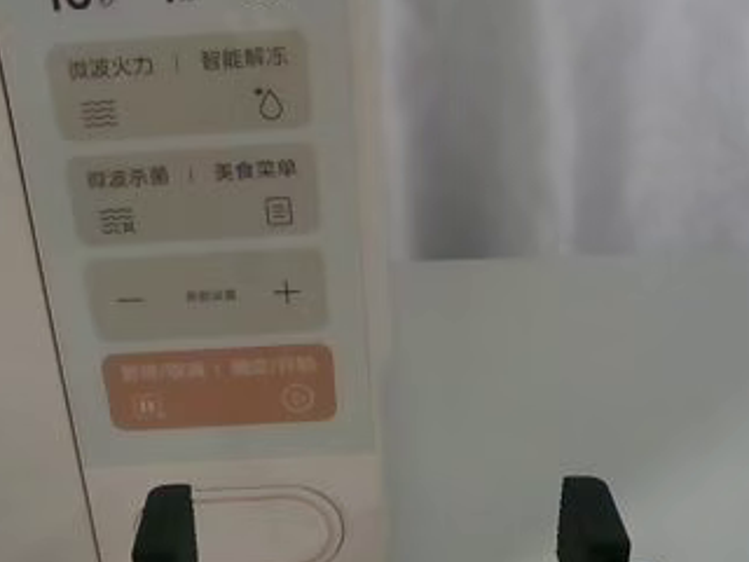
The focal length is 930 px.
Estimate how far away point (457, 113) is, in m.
0.556
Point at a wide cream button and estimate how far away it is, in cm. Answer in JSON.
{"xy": [265, 530], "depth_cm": 25.3}
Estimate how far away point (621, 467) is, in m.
0.334
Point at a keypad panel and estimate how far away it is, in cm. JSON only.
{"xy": [183, 223], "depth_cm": 21.9}
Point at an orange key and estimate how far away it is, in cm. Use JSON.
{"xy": [216, 387], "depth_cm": 23.6}
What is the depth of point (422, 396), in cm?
38.3
